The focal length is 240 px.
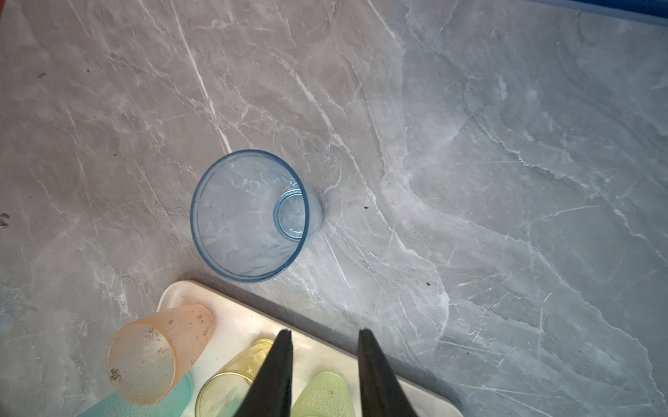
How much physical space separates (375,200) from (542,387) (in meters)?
0.255

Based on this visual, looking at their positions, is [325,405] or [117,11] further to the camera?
[117,11]

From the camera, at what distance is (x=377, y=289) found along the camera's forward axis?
0.944ft

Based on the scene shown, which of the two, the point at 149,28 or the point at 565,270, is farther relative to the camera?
the point at 149,28

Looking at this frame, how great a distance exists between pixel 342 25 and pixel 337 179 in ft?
0.594

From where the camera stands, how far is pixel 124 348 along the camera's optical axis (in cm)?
23.4

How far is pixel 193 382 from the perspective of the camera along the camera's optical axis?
1.004ft

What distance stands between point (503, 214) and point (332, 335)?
0.233 metres

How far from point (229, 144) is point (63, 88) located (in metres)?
0.274

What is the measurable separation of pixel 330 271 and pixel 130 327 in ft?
0.669

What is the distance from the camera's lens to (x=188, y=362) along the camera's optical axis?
0.243 metres

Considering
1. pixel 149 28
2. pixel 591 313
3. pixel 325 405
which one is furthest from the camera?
pixel 149 28

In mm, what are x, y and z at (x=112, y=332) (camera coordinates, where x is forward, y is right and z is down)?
(325, -299, 157)

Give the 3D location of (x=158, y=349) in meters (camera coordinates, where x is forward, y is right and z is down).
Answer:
(0.228, -0.164, 0.124)

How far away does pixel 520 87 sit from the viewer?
0.276 meters

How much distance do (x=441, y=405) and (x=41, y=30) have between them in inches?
28.24

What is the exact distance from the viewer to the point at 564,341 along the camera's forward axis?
0.266 metres

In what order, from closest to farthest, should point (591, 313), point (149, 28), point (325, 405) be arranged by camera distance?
point (325, 405)
point (591, 313)
point (149, 28)

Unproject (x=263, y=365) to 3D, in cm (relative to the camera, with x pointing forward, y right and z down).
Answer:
(7.5, -2.1, 4.5)

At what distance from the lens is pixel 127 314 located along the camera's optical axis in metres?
0.323

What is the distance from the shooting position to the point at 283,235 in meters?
0.298

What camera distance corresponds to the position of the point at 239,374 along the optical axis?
0.220 meters

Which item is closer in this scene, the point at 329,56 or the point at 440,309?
the point at 440,309
